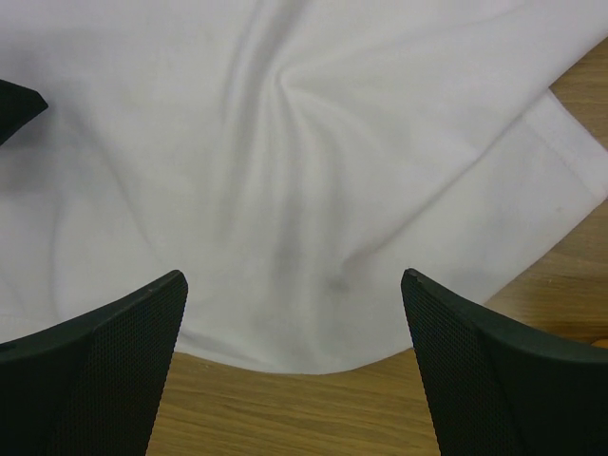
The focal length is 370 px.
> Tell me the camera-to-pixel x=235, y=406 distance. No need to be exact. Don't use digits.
twenty-six centimetres
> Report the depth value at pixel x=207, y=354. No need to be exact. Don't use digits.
twenty-seven centimetres
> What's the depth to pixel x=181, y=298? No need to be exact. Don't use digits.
fifteen centimetres
